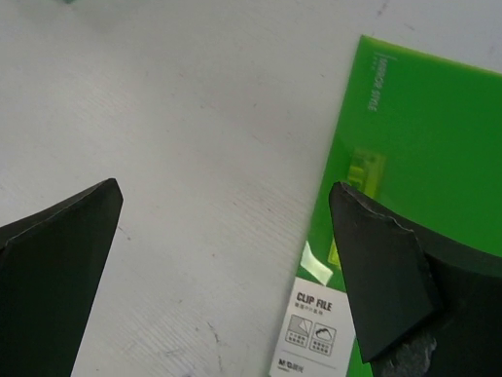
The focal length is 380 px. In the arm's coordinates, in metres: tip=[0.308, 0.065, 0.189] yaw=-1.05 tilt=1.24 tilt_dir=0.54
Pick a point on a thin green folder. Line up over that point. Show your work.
Thin green folder: at (445, 140)
Where the gripper would land: (244, 243)
Gap right in the picture ≈ 0.171 m
Gap up in the picture ≈ 0.084 m
Picture right, in the arm's axes = (cos(yaw), sin(yaw)) = (cos(-1.05), sin(-1.05)) = (0.498, -0.867)
Picture up, in the arm's axes = (-sin(yaw), cos(yaw)) = (0.867, 0.498)
Move = gap right × picture right + gap up × picture up = 0.171 × (0.498, -0.867) + 0.084 × (0.867, 0.498) = (0.158, -0.106) m
Target = tip + move = (0.308, 0.065) + (0.158, -0.106) = (0.466, -0.041) m
Length of the move = √(0.158² + (-0.106)²) = 0.190 m
Lined up before the move (within 0.02 m)? 0.190 ≥ 0.02, so no
